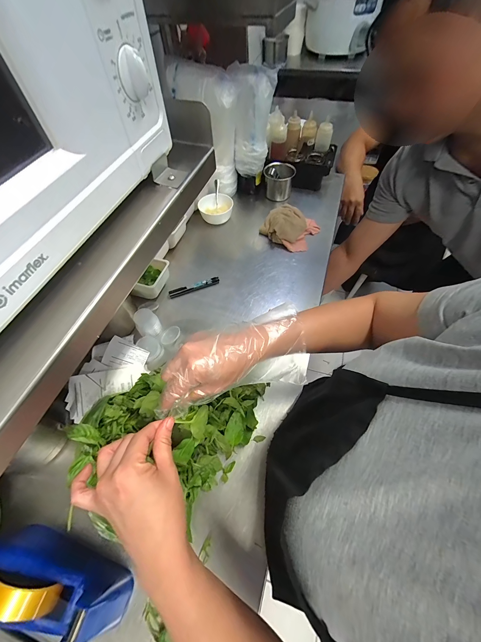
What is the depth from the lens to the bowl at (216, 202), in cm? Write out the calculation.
Opposite edges: (217, 179), (214, 225)
Actual span across the view ≈ 14.6 cm
Apparent span = √((217 − 214)² + (225 − 179)²) = 46 px
Focal length ≈ 260 px
Depth = focal length × actual span ÷ apparent span = 260 × 14.6 ÷ 46 = 82.5 cm
